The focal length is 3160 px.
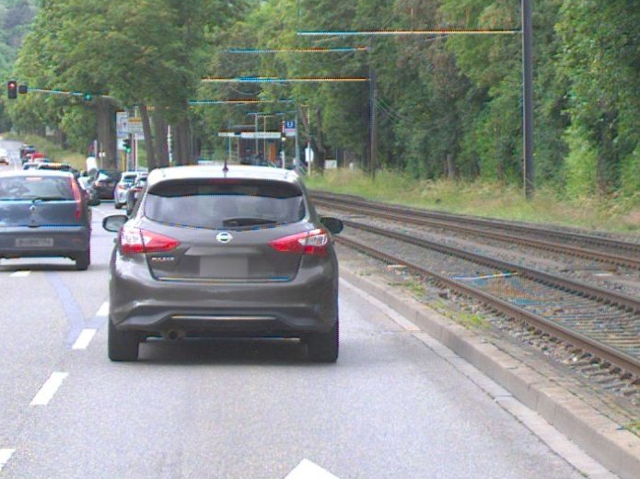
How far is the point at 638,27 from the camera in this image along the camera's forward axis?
241 feet

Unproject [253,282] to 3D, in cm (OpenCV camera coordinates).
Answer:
(-49, 31, 2306)

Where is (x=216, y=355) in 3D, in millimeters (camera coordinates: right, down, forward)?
(-826, 924, 25232)

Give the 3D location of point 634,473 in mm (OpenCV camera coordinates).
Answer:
(1574, 1169, 15854)

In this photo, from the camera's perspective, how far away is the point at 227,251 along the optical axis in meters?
23.1

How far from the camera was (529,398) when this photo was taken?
2072 cm

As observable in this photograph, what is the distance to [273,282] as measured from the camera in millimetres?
23062

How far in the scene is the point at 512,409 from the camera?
19.8 metres

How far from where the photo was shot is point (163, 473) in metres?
15.8

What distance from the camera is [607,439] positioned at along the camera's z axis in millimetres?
16844

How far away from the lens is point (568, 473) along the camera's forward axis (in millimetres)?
15952

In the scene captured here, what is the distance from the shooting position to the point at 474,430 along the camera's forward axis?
723 inches
